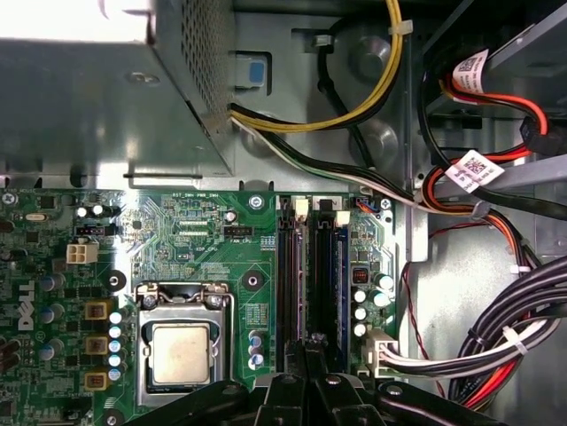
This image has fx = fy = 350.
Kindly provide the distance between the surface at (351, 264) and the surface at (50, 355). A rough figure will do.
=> 17 centimeters.
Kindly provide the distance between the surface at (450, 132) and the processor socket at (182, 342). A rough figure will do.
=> 19 centimeters.
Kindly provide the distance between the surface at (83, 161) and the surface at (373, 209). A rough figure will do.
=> 15 centimeters.
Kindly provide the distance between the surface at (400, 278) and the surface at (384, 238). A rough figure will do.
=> 3 centimeters.
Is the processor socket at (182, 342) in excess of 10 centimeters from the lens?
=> Yes.
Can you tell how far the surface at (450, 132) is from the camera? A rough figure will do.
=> 21 centimeters.
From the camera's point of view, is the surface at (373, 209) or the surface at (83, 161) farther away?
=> The surface at (373, 209).
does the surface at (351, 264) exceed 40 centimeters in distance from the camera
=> No.
